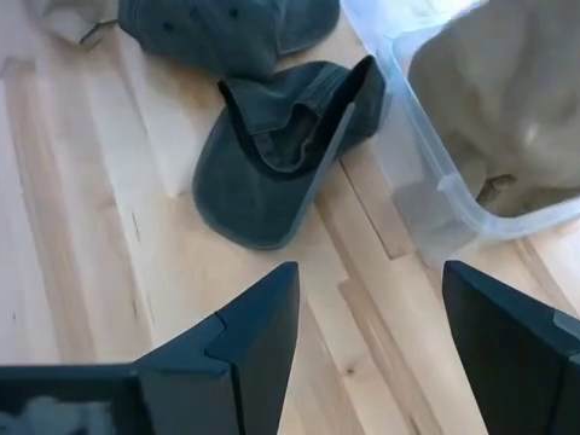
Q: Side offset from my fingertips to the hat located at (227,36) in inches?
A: 5.0 inches left
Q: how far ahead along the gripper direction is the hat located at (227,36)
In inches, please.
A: 13.2 inches
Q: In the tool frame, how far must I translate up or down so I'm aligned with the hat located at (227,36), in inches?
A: 3.5 inches up
